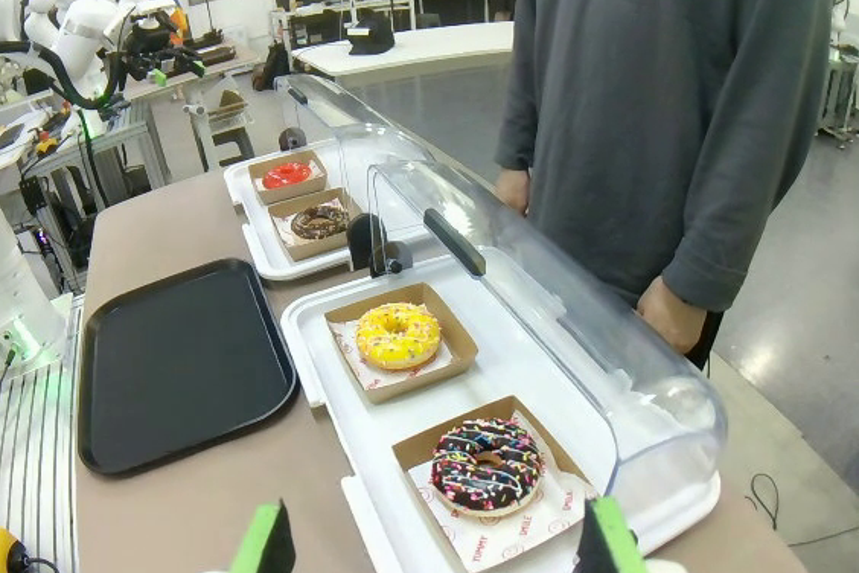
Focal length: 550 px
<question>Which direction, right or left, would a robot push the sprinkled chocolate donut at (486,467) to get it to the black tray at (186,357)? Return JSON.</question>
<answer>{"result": "left"}</answer>
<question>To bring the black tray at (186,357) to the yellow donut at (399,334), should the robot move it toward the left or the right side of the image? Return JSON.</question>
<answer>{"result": "right"}</answer>
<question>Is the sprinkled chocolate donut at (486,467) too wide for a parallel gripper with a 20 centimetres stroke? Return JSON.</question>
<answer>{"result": false}</answer>
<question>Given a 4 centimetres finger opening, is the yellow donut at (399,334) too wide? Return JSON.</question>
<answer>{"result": true}</answer>
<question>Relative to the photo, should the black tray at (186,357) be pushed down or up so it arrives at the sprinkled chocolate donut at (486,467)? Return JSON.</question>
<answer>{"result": "down"}</answer>
